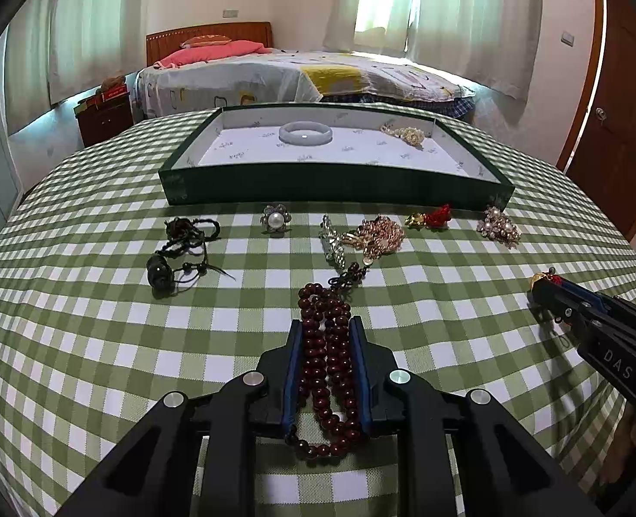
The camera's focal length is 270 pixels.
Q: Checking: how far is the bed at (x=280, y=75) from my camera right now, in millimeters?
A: Approximately 570 millimeters
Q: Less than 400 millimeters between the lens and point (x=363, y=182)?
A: Yes
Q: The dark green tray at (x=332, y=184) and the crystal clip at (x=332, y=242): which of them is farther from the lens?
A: The dark green tray
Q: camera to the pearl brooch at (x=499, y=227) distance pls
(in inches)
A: Approximately 7.8 inches
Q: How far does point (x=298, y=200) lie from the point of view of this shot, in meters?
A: Approximately 0.214 meters
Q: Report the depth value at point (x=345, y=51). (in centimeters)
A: Approximately 165.5 centimeters
